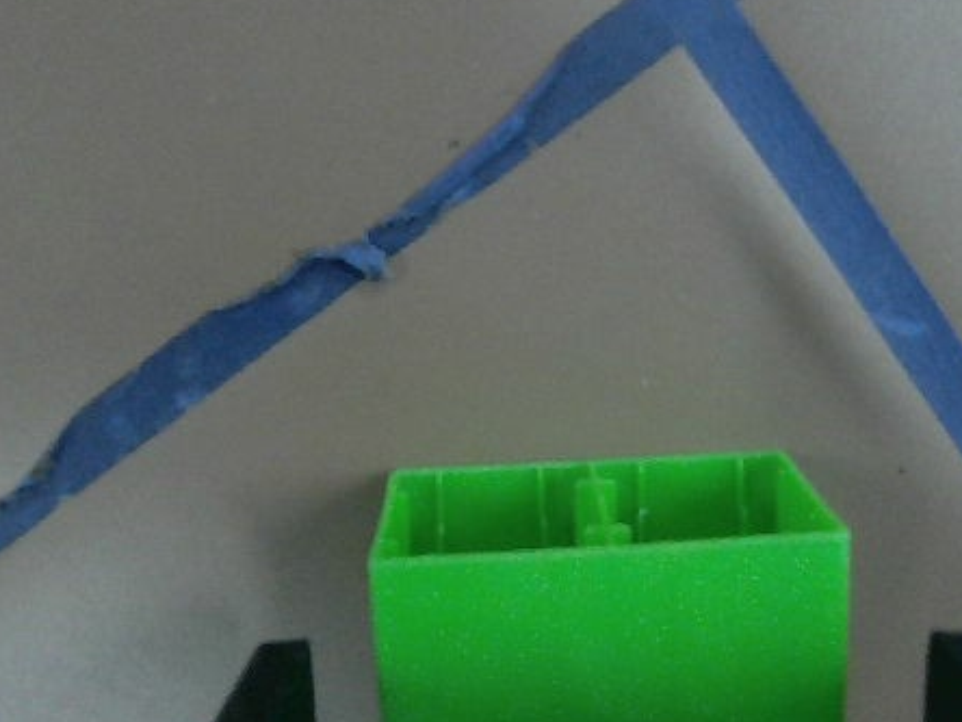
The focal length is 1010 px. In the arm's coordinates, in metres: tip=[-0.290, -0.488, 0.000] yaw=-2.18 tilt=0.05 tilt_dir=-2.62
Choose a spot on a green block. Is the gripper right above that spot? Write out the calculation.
Green block: at (609, 627)
Where the gripper would land: (613, 660)
Gap right in the image ≈ -0.003 m
Gap up in the image ≈ 0.019 m
Image right, in the arm's axes = (cos(yaw), sin(yaw)) = (cos(-2.18), sin(-2.18)) = (-0.572, -0.820)
Image up, in the arm's axes = (-sin(yaw), cos(yaw)) = (0.820, -0.572)
Move = gap right × image right + gap up × image up = -0.003 × (-0.572, -0.820) + 0.019 × (0.820, -0.572) = (0.017, -0.008) m
Target = tip + move = (-0.290, -0.488) + (0.017, -0.008) = (-0.273, -0.496) m
Length of the move = √(0.017² + (-0.008)²) = 0.019 m
Lined up (within 0.02 m)? 0.019 < 0.02, so yes
